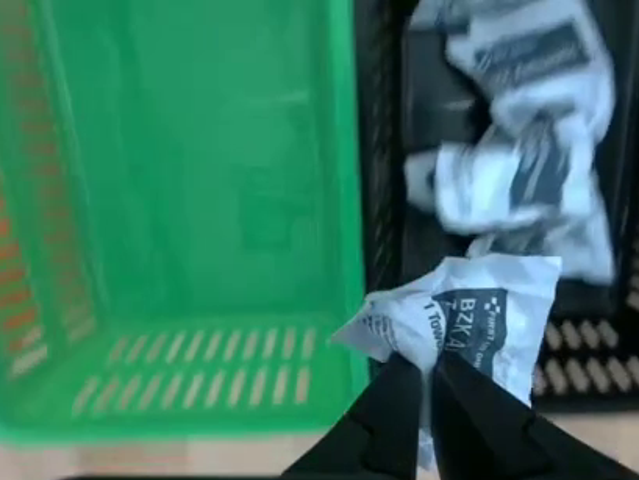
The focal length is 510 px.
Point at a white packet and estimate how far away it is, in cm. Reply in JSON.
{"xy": [533, 55], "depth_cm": 16.5}
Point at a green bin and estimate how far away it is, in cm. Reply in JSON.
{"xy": [124, 132], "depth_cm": 17.4}
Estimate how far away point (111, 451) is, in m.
0.21
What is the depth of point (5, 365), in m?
0.15
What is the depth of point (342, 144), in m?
0.13
